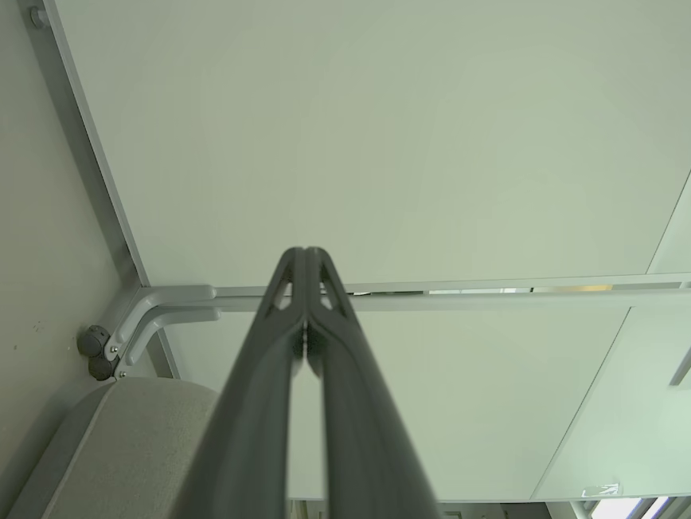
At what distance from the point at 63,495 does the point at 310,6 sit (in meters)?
0.814

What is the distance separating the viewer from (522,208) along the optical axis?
0.828 meters

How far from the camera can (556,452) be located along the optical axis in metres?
1.345

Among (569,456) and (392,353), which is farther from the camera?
(569,456)

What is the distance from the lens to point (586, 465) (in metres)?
1.396

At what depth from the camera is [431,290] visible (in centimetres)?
94.6

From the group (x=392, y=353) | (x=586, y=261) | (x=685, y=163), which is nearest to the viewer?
(x=685, y=163)

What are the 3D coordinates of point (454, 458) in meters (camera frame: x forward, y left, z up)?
(1.355, -0.354, -0.647)

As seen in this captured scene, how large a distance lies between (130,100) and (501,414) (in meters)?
1.257

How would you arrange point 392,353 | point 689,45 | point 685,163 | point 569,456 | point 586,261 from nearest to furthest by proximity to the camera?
point 689,45, point 685,163, point 586,261, point 392,353, point 569,456

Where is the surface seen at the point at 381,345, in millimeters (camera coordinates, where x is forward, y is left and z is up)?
(1035, -91, -220)

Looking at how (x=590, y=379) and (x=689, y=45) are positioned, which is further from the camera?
(x=590, y=379)

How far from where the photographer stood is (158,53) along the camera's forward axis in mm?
604

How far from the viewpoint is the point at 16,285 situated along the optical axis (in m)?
0.568

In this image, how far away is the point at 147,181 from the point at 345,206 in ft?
1.330

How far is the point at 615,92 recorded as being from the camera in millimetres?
702

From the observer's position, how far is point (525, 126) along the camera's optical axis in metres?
0.727

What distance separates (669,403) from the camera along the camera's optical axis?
4.006ft

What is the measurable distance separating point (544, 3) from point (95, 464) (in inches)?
38.65

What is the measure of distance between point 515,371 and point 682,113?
0.689m

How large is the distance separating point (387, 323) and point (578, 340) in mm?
482

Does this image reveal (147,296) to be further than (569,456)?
No

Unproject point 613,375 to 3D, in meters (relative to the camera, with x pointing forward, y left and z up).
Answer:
(1.134, -0.709, -0.308)
